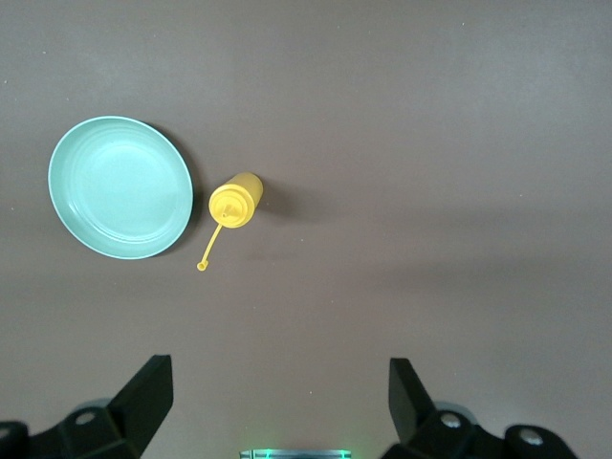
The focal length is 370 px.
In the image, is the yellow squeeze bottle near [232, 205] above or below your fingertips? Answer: above
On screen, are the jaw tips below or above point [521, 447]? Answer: above
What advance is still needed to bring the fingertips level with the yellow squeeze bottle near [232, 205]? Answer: 8.9 in
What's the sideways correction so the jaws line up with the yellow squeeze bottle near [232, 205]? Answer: left by 2.5 in
